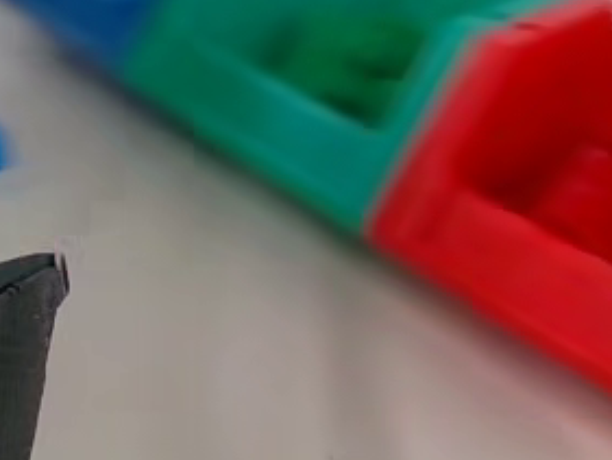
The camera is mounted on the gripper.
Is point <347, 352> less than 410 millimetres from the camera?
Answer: Yep.
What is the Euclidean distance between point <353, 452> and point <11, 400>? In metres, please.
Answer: 0.139 metres.
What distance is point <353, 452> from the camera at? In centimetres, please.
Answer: 21.2 centimetres.
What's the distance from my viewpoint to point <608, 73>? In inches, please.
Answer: 11.2 inches.
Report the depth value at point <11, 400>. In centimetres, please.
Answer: 8.4 centimetres.
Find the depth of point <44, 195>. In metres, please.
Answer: 0.291 metres.
